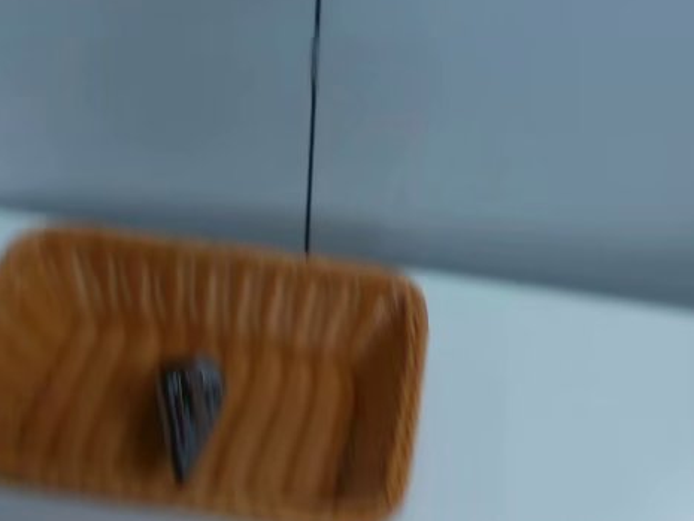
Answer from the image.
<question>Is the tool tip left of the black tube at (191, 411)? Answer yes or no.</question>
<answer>No</answer>
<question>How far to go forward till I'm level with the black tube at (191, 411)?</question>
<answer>351mm</answer>
